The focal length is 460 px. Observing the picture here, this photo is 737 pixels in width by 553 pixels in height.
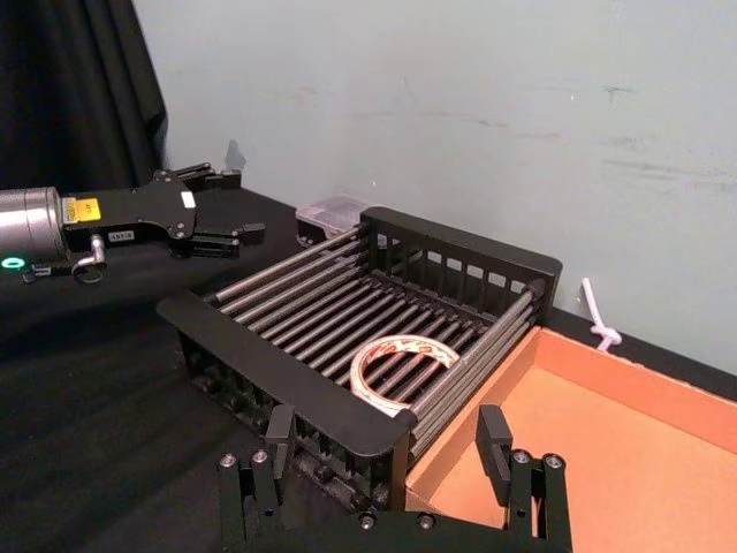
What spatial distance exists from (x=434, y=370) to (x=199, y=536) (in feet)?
0.681

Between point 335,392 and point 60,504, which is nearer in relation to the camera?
point 335,392

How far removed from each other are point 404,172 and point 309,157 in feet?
0.613

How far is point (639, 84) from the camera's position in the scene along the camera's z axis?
37.0 centimetres

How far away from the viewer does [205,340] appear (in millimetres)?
298

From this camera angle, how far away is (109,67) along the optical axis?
0.871 m

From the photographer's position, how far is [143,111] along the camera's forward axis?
92.2cm

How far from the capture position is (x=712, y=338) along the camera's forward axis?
0.403 m

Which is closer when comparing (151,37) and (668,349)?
(668,349)

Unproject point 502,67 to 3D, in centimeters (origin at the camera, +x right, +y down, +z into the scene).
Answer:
(12.9, -21.2, 44.2)

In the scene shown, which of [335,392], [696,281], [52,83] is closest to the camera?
[335,392]

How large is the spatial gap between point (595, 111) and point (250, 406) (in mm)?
385

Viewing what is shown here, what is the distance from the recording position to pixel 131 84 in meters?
0.898

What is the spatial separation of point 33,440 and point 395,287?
338mm

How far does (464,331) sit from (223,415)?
0.228 meters

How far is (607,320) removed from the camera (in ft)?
1.514

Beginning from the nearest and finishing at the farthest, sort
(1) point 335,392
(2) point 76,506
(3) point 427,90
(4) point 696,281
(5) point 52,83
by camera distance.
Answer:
(1) point 335,392, (2) point 76,506, (4) point 696,281, (3) point 427,90, (5) point 52,83

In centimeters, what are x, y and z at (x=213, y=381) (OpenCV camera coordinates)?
(-12.8, 8.0, 36.8)

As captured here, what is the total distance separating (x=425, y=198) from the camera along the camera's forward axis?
568 millimetres

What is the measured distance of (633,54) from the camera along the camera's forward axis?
366 mm

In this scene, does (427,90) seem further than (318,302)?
Yes

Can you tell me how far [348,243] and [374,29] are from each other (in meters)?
0.260

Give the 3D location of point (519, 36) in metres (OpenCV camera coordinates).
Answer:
(0.139, -0.231, 0.421)
